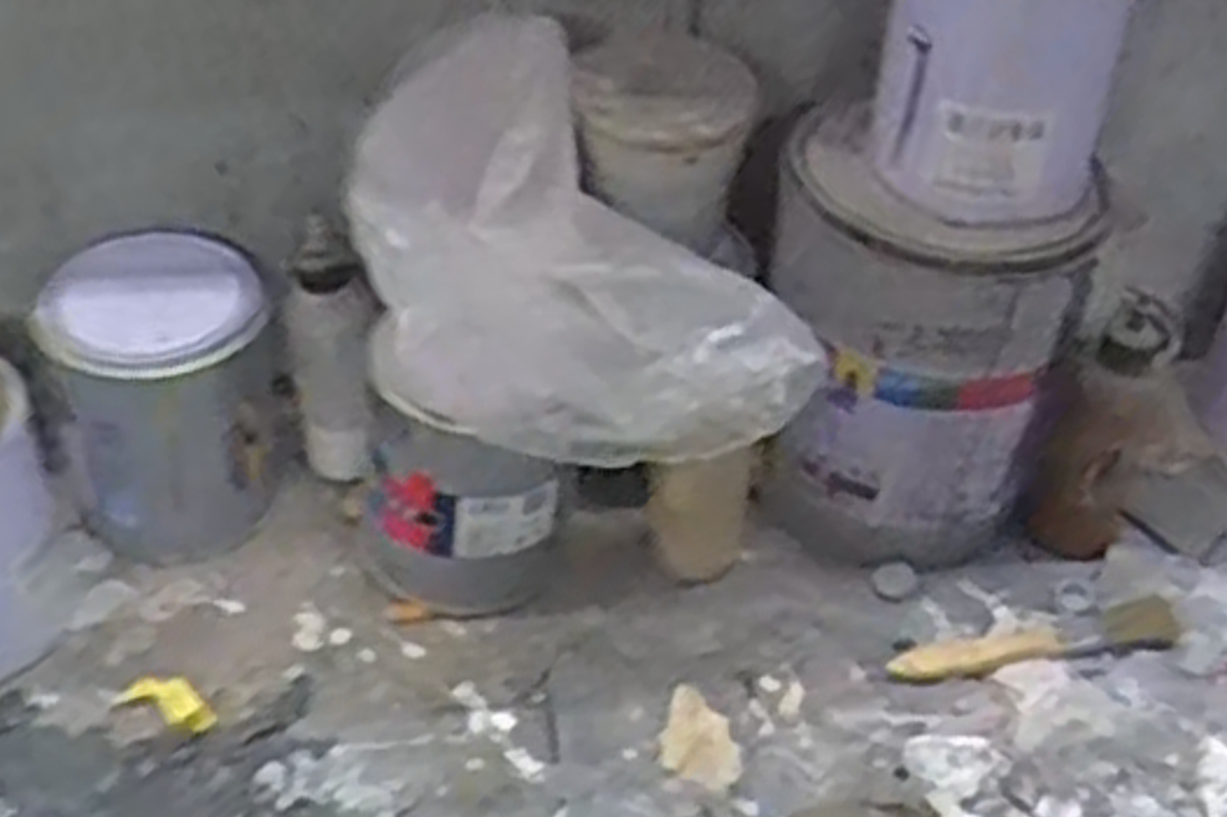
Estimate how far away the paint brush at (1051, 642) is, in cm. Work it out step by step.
Edge pixels: (887, 663), (1178, 619)
Physical span across the line of sight ≈ 15.0 cm
Span in the image = √((1178 - 887)² + (663 - 619)²) = 294 px
Focal length ≈ 1590 px
Depth = focal length × physical span / span in the image = 1590 × 15.0 / 294 = 81.1 cm
